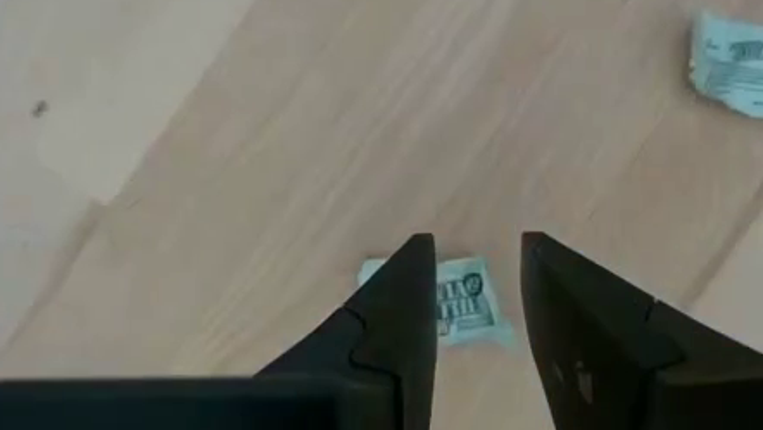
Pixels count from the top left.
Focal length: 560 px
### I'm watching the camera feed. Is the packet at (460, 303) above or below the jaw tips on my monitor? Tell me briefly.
The packet at (460, 303) appears below the jaw tips in the camera image.

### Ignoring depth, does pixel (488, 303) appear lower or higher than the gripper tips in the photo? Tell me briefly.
Pixel (488, 303) is lower in the photo.

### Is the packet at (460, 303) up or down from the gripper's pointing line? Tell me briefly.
Shift down.

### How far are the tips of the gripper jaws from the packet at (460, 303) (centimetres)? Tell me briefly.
9.2 centimeters, roughly.

